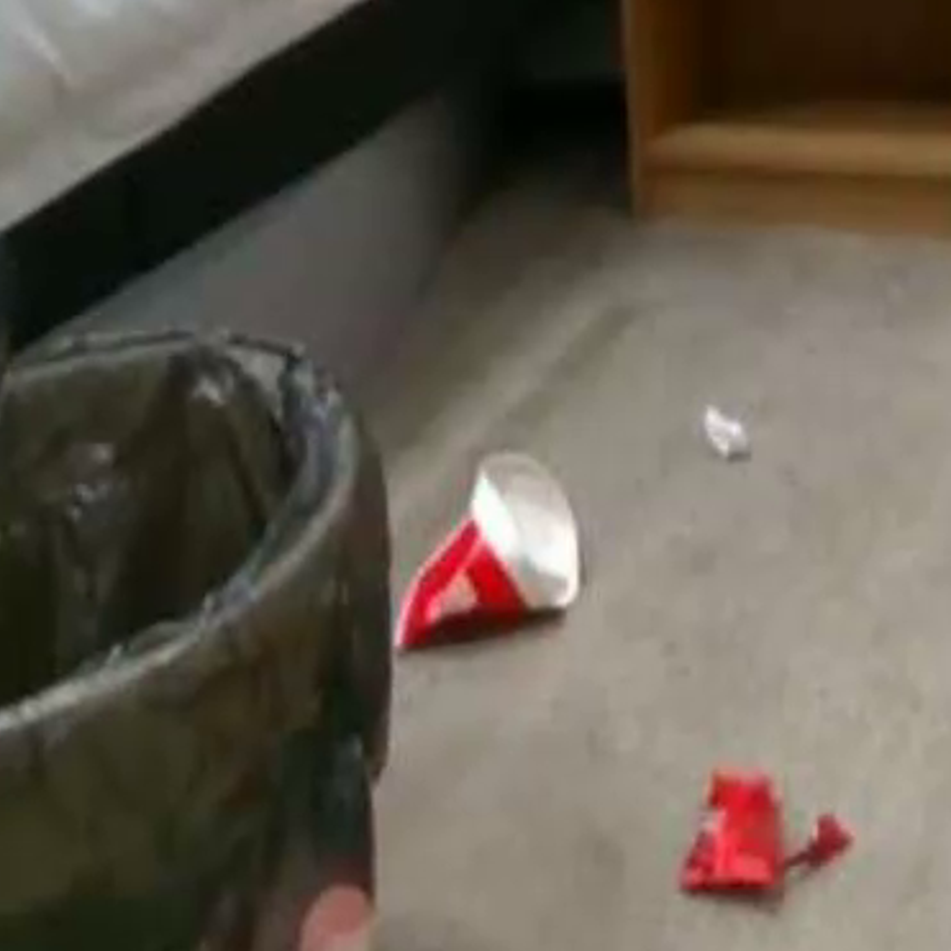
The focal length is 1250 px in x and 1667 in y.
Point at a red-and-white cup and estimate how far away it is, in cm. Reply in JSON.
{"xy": [506, 570], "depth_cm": 84.8}
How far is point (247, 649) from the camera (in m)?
0.41
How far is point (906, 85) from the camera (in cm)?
145.2
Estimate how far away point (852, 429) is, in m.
1.01
